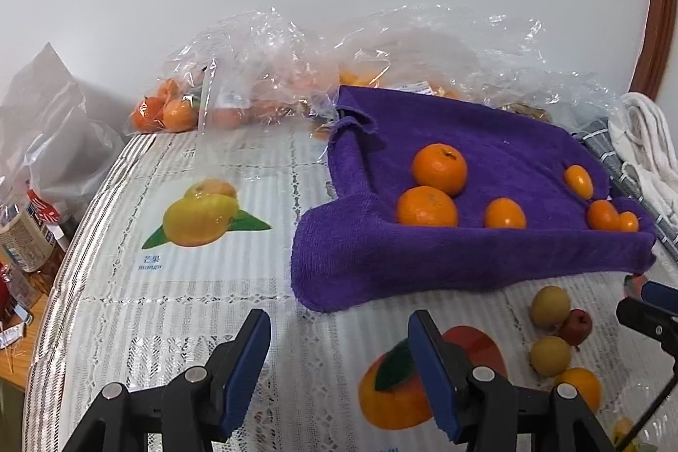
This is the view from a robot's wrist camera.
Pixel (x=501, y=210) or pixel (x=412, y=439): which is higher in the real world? pixel (x=501, y=210)
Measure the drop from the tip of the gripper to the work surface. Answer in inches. 0.8
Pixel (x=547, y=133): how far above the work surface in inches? 1.1
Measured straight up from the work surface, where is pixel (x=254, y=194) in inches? 0.0
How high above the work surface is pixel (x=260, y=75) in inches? 2.0
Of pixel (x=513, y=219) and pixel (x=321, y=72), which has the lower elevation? pixel (x=513, y=219)
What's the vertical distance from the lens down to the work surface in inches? 5.5
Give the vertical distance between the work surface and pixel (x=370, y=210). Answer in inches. 1.6
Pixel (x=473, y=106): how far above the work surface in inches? 1.4
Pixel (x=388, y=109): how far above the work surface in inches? 0.8
